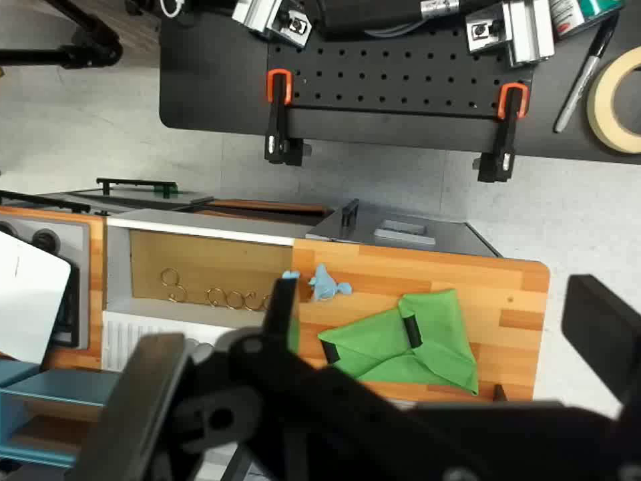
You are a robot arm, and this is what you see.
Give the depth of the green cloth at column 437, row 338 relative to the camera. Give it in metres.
0.755 metres
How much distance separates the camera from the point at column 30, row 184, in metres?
1.618 metres
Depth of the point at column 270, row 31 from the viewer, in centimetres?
74.4 centimetres
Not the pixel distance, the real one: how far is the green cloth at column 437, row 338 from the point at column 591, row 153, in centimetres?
35.8 centimetres
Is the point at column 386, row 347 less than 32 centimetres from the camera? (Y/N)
N
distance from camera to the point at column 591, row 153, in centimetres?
69.0 centimetres
